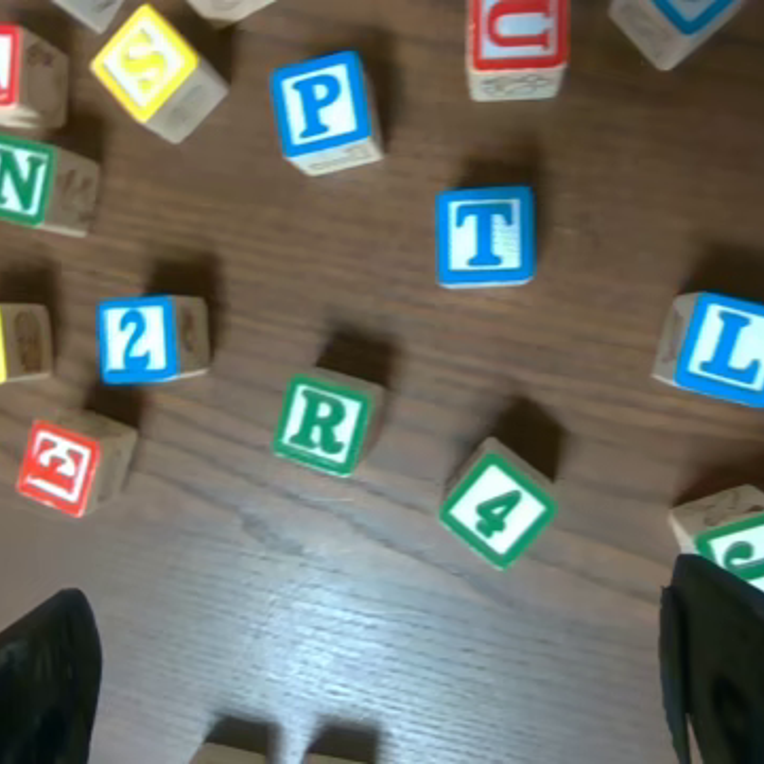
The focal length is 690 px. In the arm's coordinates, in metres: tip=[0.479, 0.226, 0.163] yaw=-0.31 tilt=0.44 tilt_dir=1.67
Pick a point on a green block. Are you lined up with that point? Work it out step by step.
Green block: at (15, 160)
Spot straight below the gripper: (444, 460)
Gap right in the picture ≈ -0.154 m
Gap up in the picture ≈ 0.110 m
Picture right, in the arm's axes = (cos(yaw), sin(yaw)) = (cos(-0.31), sin(-0.31)) = (0.952, -0.305)
Picture up, in the arm's axes = (-sin(yaw), cos(yaw)) = (0.305, 0.952)
Move = gap right * picture right + gap up * picture up = -0.154 * (0.952, -0.305) + 0.110 * (0.305, 0.952) = (-0.113, 0.152) m
Target = tip + move = (0.479, 0.226) + (-0.113, 0.152) = (0.366, 0.378) m
Length of the move = sqrt((-0.113)^2 + 0.152^2) = 0.189 m
Lined up (within 0.02 m)? 0.189 >= 0.02, so no
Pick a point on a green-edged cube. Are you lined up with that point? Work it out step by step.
Green-edged cube: at (501, 495)
Spot straight below the gripper: (444, 460)
Gap right in the picture ≈ 0.021 m
Gap up in the picture ≈ -0.006 m
Picture right, in the arm's axes = (cos(yaw), sin(yaw)) = (cos(-0.31), sin(-0.31)) = (0.952, -0.305)
Picture up, in the arm's axes = (-sin(yaw), cos(yaw)) = (0.305, 0.952)
Move = gap right * picture right + gap up * picture up = 0.021 * (0.952, -0.305) + (-0.006) * (0.305, 0.952) = (0.018, -0.012) m
Target = tip + move = (0.479, 0.226) + (0.018, -0.012) = (0.497, 0.214) m
Length of the move = sqrt(0.018^2 + (-0.012)^2) = 0.022 m
Lined up (within 0.02 m)? 0.022 >= 0.02, so no
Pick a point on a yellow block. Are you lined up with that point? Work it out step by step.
Yellow block: at (143, 64)
Spot straight below the gripper: (444, 460)
Gap right in the picture ≈ -0.103 m
Gap up in the picture ≈ 0.140 m
Picture right, in the arm's axes = (cos(yaw), sin(yaw)) = (cos(-0.31), sin(-0.31)) = (0.952, -0.305)
Picture up, in the arm's axes = (-sin(yaw), cos(yaw)) = (0.305, 0.952)
Move = gap right * picture right + gap up * picture up = -0.103 * (0.952, -0.305) + 0.140 * (0.305, 0.952) = (-0.055, 0.165) m
Target = tip + move = (0.479, 0.226) + (-0.055, 0.165) = (0.424, 0.391) m
Length of the move = sqrt((-0.055)^2 + 0.165^2) = 0.174 m
Lined up (within 0.02 m)? 0.174 >= 0.02, so no
